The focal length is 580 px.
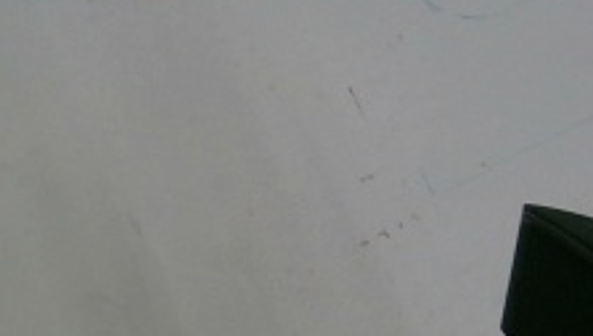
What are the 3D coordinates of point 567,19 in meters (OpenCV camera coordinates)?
(0.146, -0.081, 0.350)

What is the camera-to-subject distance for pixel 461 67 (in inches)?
12.62

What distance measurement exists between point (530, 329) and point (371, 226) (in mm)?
182

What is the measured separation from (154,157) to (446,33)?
16.9 centimetres

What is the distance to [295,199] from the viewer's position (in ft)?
0.890

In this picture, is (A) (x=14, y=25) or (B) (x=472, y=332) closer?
(A) (x=14, y=25)

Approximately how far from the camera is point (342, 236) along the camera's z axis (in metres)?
0.273

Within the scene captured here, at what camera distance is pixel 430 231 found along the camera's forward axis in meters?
0.287

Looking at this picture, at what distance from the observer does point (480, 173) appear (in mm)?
305

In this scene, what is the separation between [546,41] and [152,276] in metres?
0.247

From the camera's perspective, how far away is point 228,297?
0.249m

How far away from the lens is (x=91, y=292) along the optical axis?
0.759ft

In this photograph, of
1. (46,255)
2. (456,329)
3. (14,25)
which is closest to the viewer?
(46,255)

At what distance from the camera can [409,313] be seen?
0.892ft

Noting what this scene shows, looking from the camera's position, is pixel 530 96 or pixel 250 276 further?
pixel 530 96

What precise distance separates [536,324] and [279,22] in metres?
0.227

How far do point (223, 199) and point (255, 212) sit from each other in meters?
0.016

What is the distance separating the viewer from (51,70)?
253 millimetres

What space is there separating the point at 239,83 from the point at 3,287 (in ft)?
0.467

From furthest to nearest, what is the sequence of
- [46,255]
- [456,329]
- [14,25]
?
[456,329] > [14,25] > [46,255]

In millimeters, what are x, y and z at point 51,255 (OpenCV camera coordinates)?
(-104, 37, 230)

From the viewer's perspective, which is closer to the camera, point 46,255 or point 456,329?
point 46,255

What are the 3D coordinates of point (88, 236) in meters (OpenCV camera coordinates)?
(-0.090, 0.030, 0.237)
